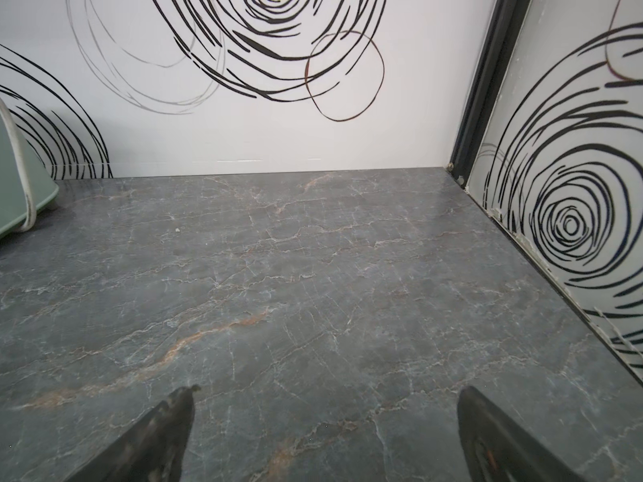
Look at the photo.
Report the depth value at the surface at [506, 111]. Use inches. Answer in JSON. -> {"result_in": 15.4}
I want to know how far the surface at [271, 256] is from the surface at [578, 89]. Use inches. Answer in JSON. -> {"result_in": 14.8}
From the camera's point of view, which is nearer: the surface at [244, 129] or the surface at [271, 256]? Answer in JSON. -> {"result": "surface at [271, 256]"}
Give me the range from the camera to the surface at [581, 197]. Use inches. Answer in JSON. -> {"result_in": 11.4}
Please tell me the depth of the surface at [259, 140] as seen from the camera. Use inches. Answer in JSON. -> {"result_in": 18.3}
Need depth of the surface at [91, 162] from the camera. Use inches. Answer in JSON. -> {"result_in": 18.5}
